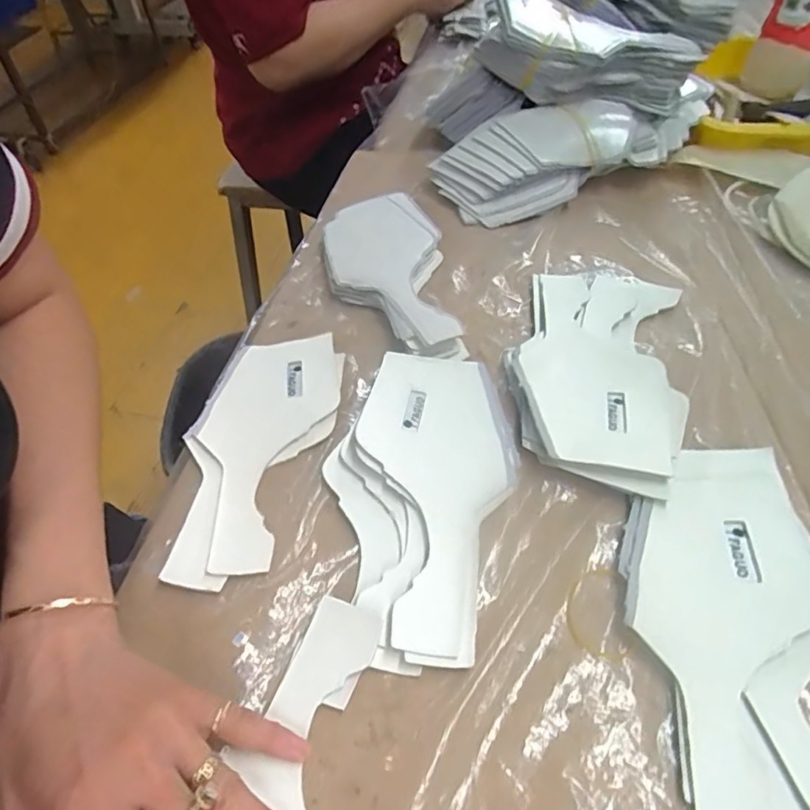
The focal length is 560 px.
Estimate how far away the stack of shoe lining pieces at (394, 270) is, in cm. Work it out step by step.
Opposite edges: (391, 193), (428, 356)
True size ≈ 14.0 cm
Size in the image = √((428 − 391)² + (356 − 193)²) = 167 px
Depth = focal length × true size ÷ size in the image = 560 × 14.0 ÷ 167 = 46.9 cm
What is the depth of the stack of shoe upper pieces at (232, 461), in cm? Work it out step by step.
Opposite edges: (304, 338), (189, 589)
True size ≈ 18.4 cm
Size in the image = √((304 − 189)² + (589 − 338)²) = 276 px
Depth = focal length × true size ÷ size in the image = 560 × 18.4 ÷ 276 = 37.3 cm
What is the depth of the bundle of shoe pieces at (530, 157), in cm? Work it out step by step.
Opposite edges: (449, 201), (630, 109)
True size ≈ 19.8 cm
Size in the image = √((630 − 449)² + (201 − 109)²) = 203 px
Depth = focal length × true size ÷ size in the image = 560 × 19.8 ÷ 203 = 54.6 cm
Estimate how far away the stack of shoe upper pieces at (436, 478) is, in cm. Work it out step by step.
Opposite edges: (475, 361), (405, 662)
True size ≈ 18.8 cm
Size in the image = √((475 − 405)² + (662 − 361)²) = 309 px
Depth = focal length × true size ÷ size in the image = 560 × 18.8 ÷ 309 = 34.1 cm
